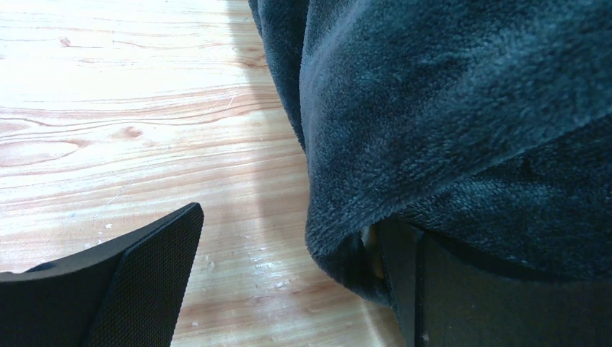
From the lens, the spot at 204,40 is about 0.23m away.
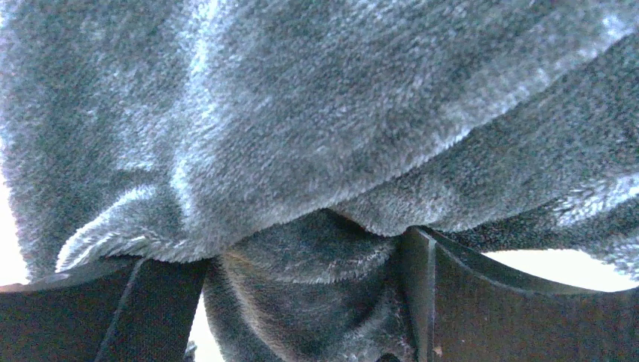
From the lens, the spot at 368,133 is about 0.08m away.
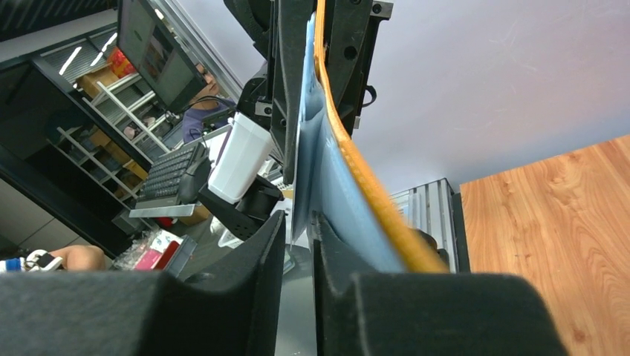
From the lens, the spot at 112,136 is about 3.86m away.
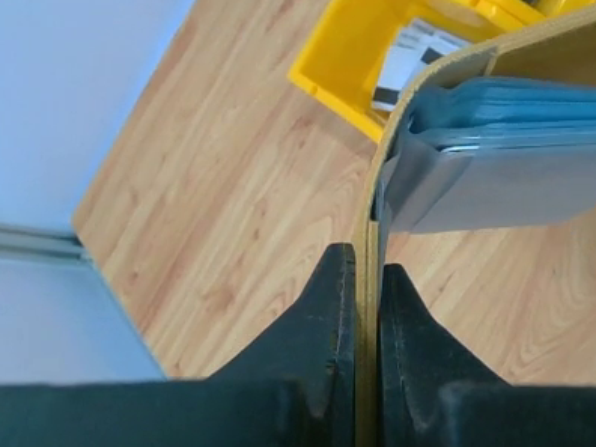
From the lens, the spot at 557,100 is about 0.11m away.
